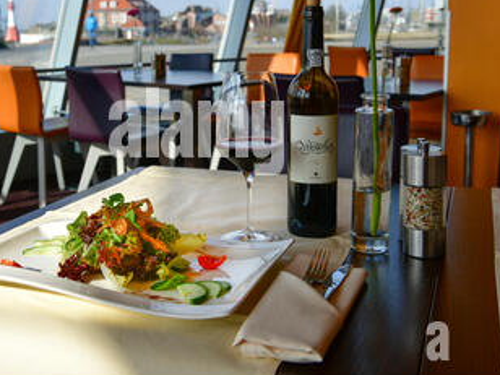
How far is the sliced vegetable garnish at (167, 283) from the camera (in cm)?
75.0
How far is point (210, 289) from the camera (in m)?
0.729
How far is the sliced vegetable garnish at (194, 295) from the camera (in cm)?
71.0
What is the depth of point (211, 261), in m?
0.818
